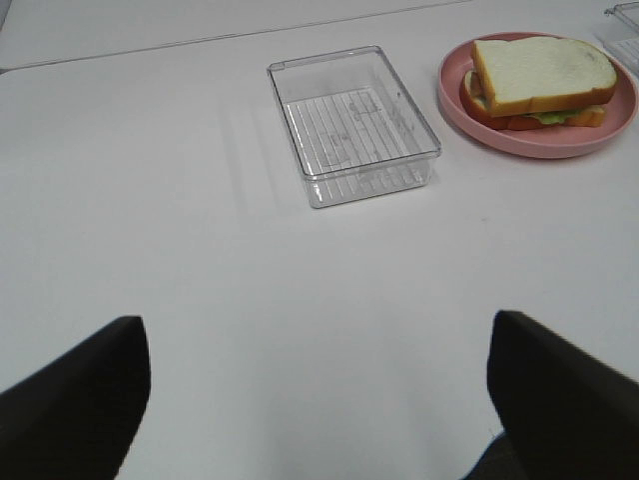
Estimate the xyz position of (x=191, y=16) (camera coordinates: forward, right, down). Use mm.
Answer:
(727, -185, -295)

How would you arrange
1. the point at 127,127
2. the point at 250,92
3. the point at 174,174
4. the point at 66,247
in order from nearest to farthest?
the point at 66,247, the point at 174,174, the point at 127,127, the point at 250,92

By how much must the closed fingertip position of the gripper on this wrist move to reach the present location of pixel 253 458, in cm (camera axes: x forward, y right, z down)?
(21.1, -4.3, 12.9)

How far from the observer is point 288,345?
38.4 centimetres

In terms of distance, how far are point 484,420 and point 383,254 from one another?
6.06 inches

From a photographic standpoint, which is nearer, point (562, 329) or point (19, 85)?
point (562, 329)

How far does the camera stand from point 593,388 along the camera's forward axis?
8.3cm

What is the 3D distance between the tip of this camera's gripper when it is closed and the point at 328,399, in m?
0.255

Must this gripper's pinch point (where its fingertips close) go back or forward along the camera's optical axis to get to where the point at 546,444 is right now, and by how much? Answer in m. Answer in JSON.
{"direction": "back", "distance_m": 0.024}

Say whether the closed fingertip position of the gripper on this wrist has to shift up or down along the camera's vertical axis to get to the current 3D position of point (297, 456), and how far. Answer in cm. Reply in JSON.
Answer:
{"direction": "down", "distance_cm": 12.7}

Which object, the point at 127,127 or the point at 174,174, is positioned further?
the point at 127,127

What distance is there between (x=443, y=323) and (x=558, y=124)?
0.919 ft

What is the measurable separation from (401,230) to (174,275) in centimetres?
20.8

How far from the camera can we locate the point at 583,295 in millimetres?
406

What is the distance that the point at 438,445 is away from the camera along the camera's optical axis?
1.095ft

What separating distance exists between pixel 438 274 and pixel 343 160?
0.164 m

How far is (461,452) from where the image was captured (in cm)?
33.1

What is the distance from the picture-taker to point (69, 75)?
0.636m

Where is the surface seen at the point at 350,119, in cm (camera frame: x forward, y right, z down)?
(56.2, 3.8, -11.2)

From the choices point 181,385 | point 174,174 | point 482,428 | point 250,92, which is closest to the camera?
point 482,428

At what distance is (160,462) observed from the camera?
332mm

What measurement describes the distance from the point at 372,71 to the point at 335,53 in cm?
5.0

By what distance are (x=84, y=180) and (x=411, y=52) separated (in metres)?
0.428

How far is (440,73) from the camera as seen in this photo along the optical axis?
56.9 centimetres

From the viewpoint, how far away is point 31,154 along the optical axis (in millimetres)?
539

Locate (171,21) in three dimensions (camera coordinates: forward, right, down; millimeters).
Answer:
(718, -212, -284)
